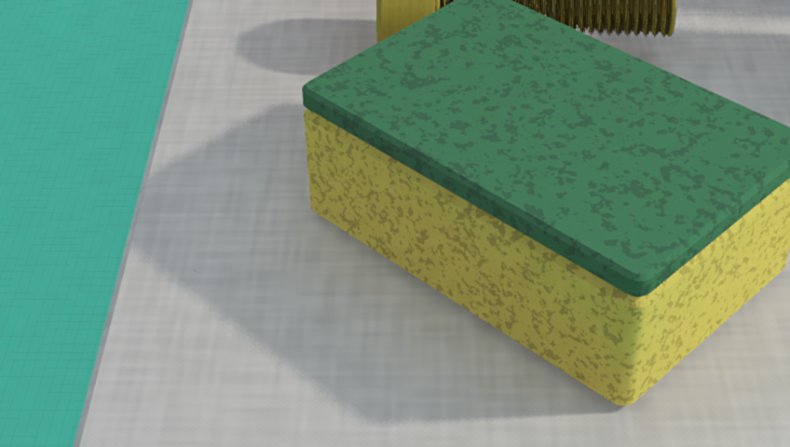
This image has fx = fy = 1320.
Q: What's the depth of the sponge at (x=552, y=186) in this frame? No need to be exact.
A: 27 centimetres.
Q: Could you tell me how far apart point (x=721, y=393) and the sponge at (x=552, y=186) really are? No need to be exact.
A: 6 centimetres.
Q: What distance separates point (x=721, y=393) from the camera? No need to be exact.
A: 28 centimetres.
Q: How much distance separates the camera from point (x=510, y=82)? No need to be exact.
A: 30 centimetres.
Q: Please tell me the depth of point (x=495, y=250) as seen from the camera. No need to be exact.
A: 28 centimetres.
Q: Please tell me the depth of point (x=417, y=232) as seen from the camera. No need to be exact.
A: 30 centimetres.
